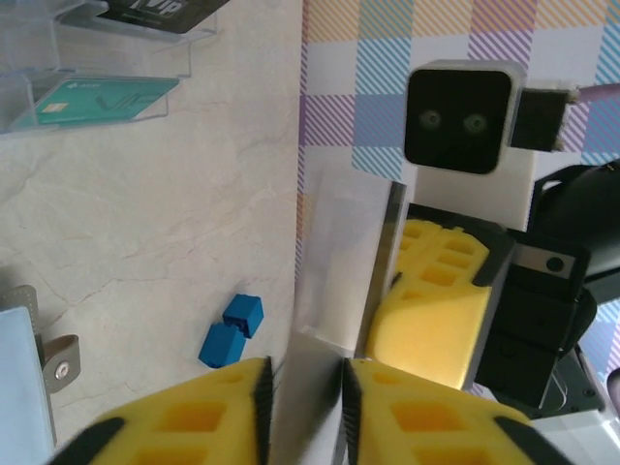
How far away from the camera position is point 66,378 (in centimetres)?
21.4

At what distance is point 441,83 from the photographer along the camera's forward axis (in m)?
0.15

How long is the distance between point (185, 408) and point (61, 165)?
213 millimetres

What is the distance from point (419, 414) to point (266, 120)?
0.47m

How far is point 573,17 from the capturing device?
0.53m

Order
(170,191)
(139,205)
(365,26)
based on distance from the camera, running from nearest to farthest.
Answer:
(139,205) < (170,191) < (365,26)

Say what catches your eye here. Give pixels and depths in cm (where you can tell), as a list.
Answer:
- black card (160, 12)
- teal card (97, 100): 20.8 cm
- clear box (25, 116)
- held card (340, 262): 8.5 cm

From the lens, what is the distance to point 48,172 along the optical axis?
8.61 inches

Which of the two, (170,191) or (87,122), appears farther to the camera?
(170,191)

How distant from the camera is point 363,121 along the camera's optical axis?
2.121 feet

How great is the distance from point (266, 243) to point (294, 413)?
0.46 metres

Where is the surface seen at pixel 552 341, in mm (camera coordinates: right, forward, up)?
(100, 151, -43)

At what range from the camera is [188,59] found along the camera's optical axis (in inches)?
13.03

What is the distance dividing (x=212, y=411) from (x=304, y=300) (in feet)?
0.09

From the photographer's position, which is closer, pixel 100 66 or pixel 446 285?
pixel 446 285

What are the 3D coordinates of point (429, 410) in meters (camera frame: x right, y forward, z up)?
(0.023, 0.069, -0.032)

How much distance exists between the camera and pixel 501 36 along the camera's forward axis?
0.56 m

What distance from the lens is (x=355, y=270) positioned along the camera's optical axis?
0.292ft
